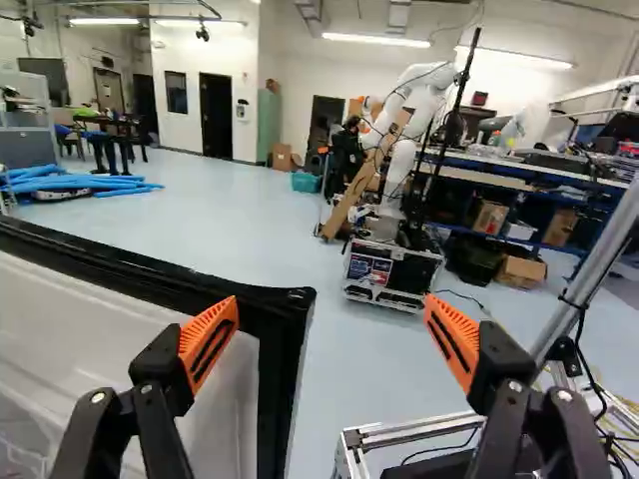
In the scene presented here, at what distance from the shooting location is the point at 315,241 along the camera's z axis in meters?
2.412

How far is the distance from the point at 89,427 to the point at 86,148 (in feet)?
19.019

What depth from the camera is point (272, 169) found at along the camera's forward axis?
6480mm

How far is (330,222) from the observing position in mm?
2372

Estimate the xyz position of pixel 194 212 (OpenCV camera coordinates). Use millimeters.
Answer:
(-1505, -416, 2647)

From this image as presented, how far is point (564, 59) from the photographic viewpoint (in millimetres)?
4130

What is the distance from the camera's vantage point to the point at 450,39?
483.8 cm

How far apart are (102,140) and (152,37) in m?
4.527

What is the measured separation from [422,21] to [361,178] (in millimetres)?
4996

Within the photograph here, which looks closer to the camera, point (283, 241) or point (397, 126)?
point (397, 126)

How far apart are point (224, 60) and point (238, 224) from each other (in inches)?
211.07

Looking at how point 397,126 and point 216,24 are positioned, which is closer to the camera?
point 397,126

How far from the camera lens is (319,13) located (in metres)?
4.792

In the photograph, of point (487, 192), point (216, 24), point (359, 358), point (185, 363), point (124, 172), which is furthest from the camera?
point (216, 24)

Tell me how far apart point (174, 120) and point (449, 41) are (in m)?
6.826

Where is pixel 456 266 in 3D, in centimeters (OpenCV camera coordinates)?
(117.2, 16.2, 218.9)

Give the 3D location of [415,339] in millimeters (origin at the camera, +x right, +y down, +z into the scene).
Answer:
(489, 512, 1346)

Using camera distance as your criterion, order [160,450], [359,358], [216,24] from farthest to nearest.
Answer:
[216,24] → [359,358] → [160,450]

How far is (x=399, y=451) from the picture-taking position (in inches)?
32.36

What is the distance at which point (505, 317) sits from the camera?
1652 mm

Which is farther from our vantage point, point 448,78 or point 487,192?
point 487,192

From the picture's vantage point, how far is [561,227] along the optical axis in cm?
200.5

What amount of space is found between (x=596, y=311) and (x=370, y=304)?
6.533ft
